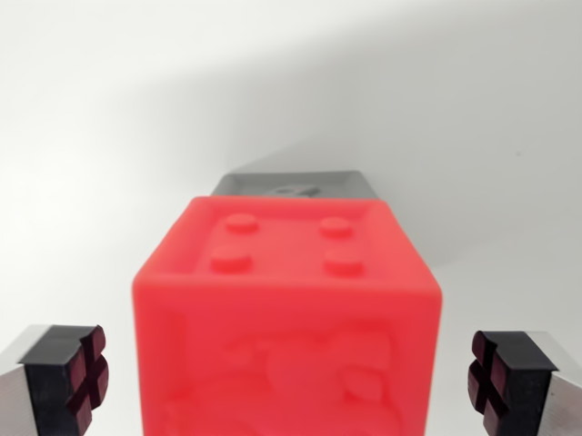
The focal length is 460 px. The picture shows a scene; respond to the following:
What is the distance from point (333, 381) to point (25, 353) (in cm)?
6.4

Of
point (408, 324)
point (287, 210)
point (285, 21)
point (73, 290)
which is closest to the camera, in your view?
point (408, 324)

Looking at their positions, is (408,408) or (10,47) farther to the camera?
(10,47)

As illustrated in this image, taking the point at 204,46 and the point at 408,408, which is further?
the point at 204,46

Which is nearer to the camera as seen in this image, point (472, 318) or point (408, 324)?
point (408, 324)

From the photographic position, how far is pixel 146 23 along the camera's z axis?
0.167 m

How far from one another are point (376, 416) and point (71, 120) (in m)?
0.154

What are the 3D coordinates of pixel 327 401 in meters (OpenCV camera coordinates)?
(0.006, 0.035, 0.089)

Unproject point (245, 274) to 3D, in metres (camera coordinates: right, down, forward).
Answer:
(-0.010, 0.010, 0.086)

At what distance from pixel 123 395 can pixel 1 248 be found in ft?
0.273

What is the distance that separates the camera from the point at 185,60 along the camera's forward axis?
171 millimetres

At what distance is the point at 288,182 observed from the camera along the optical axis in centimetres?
17.9

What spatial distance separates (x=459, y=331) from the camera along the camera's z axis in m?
0.203

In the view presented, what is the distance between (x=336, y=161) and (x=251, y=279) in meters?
0.106

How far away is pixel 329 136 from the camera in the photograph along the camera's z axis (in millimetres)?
179

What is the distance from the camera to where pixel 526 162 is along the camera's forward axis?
181mm

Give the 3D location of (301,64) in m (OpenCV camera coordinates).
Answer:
(0.001, -0.058, 0.171)

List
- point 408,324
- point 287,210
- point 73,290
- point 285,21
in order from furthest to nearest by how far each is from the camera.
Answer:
point 73,290 > point 285,21 > point 287,210 > point 408,324

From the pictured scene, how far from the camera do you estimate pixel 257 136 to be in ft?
0.586

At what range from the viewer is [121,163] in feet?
0.596

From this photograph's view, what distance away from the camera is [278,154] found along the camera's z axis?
0.592ft

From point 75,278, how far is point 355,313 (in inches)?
6.03

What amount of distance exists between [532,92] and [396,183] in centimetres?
6.0
